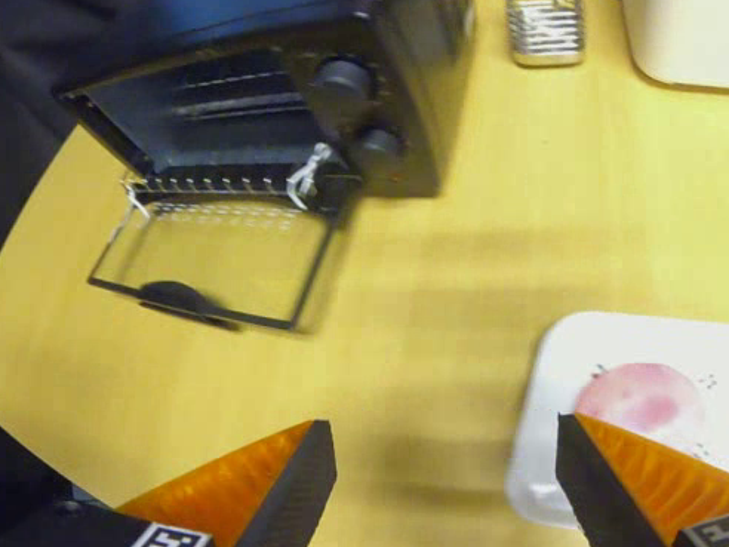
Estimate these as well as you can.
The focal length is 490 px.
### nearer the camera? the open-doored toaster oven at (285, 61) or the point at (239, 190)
The open-doored toaster oven at (285, 61).

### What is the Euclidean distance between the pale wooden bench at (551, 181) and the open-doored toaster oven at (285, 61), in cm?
About 22.7 centimetres.

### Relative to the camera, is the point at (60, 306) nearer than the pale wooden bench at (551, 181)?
No.

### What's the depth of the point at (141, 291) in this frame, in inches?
About 16.2 inches.

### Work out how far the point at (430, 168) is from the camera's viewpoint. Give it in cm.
About 34.8 centimetres.

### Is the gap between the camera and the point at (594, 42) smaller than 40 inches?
Yes.

